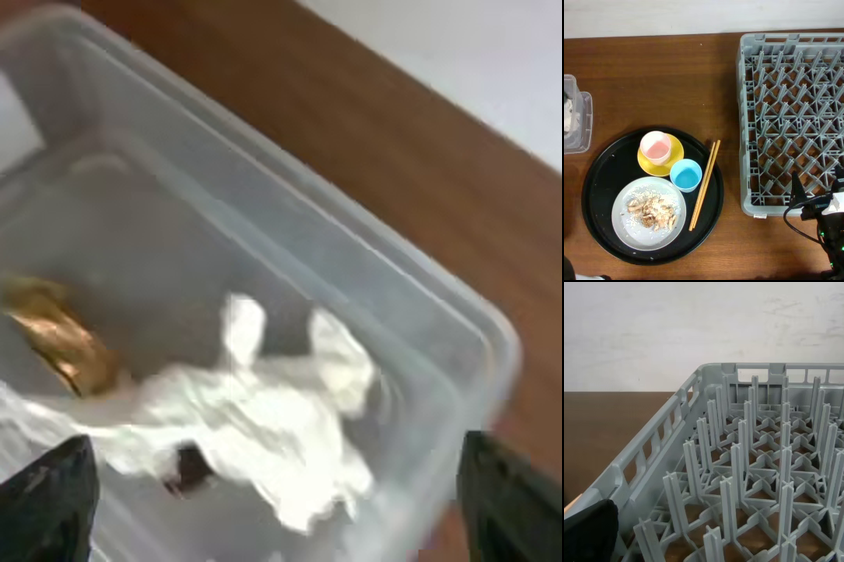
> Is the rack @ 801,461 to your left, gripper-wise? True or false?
False.
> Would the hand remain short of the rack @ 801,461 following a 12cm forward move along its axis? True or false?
True.
